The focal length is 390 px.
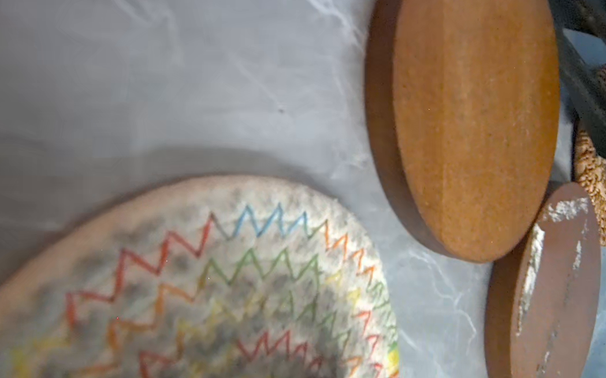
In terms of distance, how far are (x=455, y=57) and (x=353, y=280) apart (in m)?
0.07

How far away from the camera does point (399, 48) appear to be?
0.10m

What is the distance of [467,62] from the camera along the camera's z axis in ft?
0.38

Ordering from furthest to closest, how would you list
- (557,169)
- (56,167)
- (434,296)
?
1. (557,169)
2. (434,296)
3. (56,167)

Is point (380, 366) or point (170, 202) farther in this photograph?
point (380, 366)

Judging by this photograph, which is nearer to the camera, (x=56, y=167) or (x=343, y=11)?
(x=56, y=167)

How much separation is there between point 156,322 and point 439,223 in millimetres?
78

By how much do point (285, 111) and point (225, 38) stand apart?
20 millimetres

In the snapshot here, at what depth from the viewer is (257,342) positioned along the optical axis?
0.289ft

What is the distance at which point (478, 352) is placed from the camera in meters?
0.15

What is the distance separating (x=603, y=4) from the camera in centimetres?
12.8

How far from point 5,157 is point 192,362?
0.151 feet

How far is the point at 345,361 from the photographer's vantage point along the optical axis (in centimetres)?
10.1

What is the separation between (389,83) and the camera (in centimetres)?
10.1

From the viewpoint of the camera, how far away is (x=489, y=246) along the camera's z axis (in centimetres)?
12.8

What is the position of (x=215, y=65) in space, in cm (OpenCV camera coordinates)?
(-1.8, -2.4, 8.4)

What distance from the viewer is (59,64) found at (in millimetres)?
70

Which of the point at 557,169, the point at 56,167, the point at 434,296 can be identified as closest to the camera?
the point at 56,167

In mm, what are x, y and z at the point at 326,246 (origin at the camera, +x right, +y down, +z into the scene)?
(6, 13, 95)

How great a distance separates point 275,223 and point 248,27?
41 mm

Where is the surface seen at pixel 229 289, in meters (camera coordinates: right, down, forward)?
(-0.015, 0.019, 0.084)

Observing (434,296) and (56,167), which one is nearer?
(56,167)

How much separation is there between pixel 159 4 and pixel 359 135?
0.06 m
